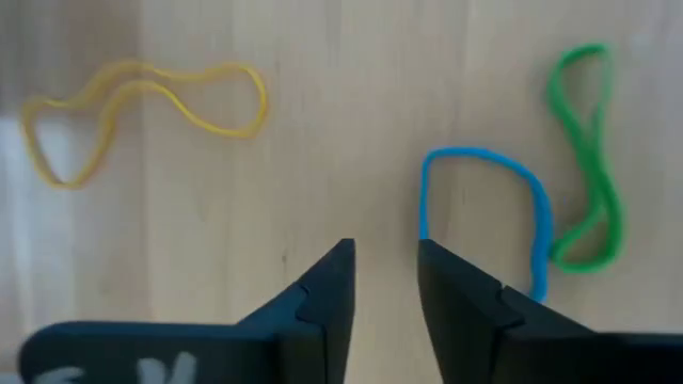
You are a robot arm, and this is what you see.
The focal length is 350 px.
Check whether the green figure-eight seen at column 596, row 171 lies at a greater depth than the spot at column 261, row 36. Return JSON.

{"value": false}

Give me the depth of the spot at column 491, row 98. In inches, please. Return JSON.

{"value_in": 4.8}

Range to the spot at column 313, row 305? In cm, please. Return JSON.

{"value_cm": 6.5}

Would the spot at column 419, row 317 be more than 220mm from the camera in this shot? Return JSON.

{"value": false}

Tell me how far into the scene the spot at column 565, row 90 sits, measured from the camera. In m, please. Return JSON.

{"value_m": 0.116}

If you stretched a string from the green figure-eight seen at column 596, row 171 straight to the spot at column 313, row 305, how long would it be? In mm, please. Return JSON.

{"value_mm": 108}

